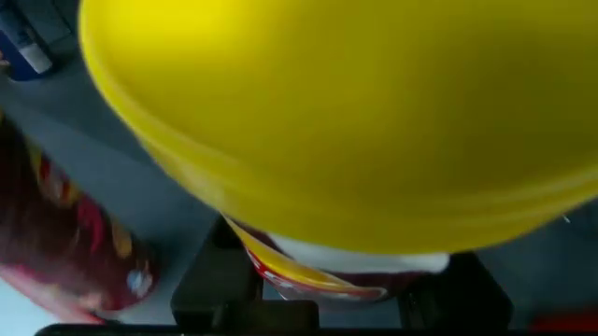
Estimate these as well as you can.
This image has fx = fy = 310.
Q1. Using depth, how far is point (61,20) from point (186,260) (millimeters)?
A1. 472 mm

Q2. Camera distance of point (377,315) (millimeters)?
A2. 271 mm

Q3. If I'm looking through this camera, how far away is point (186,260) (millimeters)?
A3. 298 mm

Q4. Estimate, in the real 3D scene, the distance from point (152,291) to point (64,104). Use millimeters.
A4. 319 mm

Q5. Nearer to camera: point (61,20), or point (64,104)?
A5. point (64,104)

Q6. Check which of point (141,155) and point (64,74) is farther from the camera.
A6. point (64,74)

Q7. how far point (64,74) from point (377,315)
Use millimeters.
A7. 541 mm

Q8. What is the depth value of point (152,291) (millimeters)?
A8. 277 mm

